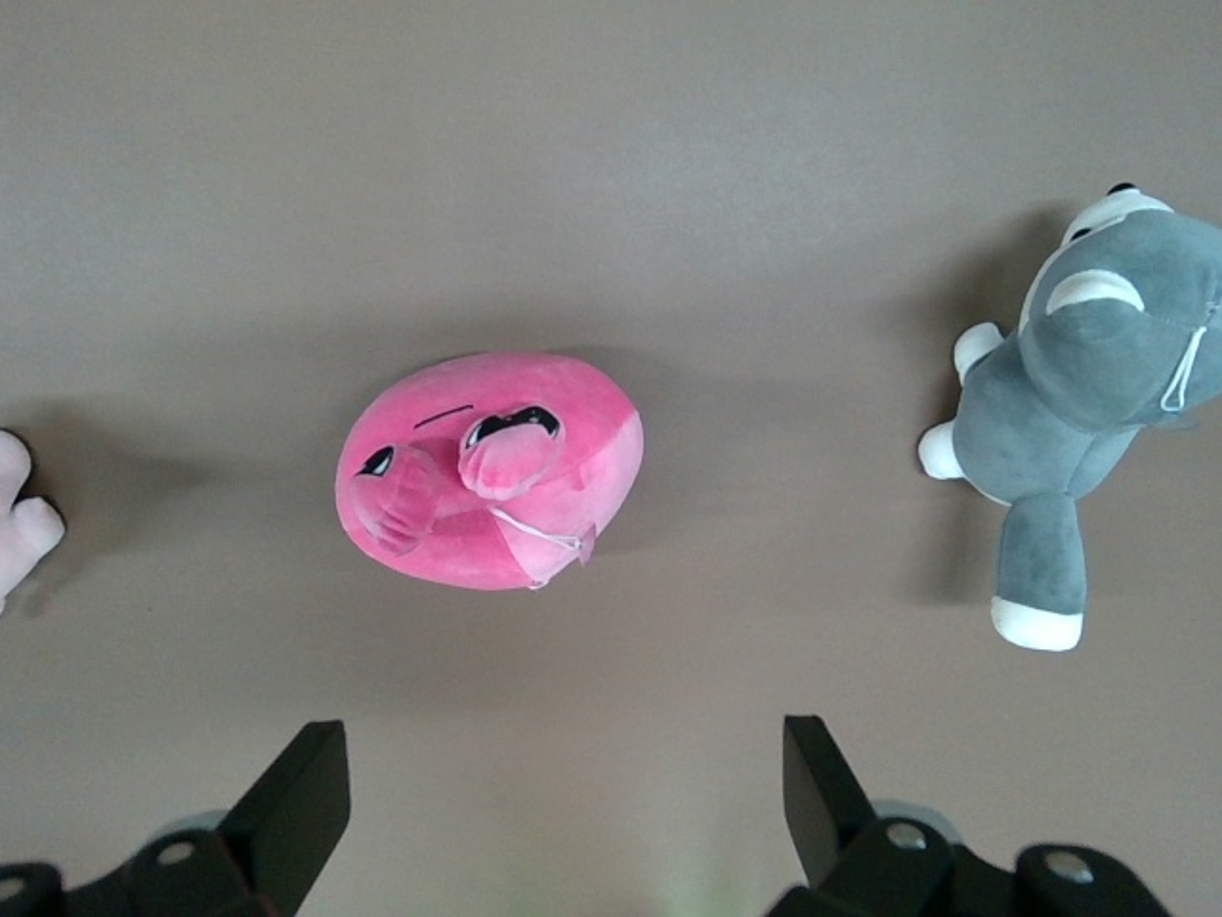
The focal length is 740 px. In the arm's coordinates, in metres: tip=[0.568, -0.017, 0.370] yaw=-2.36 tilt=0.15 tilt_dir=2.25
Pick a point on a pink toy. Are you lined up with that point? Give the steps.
Pink toy: pixel (485, 472)
Going straight down, the gripper lands at: (597, 448)
Offset right in the image ≈ -0.050 m
Offset up in the image ≈ 0.007 m (measured parallel to the ground, though from here the point appears below the landing spot)
Image right, in the arm's axes = (cos(yaw), sin(yaw)) = (cos(-2.36), sin(-2.36)) = (-0.710, -0.704)
Image up, in the arm's axes = (-sin(yaw), cos(yaw)) = (0.704, -0.710)
Move = offset right × image right + offset up × image up = -0.050 × (-0.710, -0.704) + 0.007 × (0.704, -0.710) = (0.040, 0.030) m
Target = tip + move = (0.568, -0.017) + (0.040, 0.030) = (0.608, 0.013) m
Distance to move = √(0.040² + 0.030²) = 0.050 m
Lined up (within 0.02 m)? 0.050 ≥ 0.02, so no
